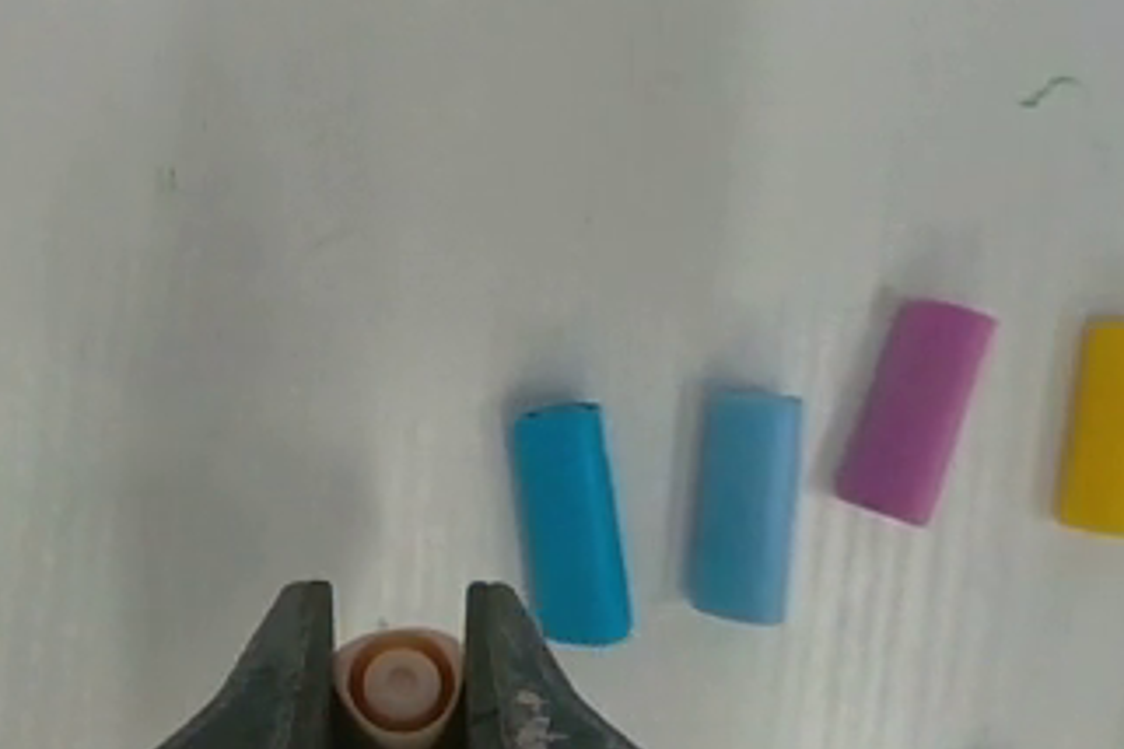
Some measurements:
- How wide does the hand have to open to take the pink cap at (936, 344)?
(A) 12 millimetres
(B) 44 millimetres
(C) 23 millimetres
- (A)
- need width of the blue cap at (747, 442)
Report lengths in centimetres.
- 1.3 centimetres
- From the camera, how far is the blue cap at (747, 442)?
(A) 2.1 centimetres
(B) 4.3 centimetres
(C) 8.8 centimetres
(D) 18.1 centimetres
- (D)
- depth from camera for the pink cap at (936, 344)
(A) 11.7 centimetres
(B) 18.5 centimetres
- (B)
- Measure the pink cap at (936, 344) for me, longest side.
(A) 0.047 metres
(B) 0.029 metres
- (B)
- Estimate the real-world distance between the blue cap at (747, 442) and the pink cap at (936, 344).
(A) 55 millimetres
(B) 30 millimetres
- (B)
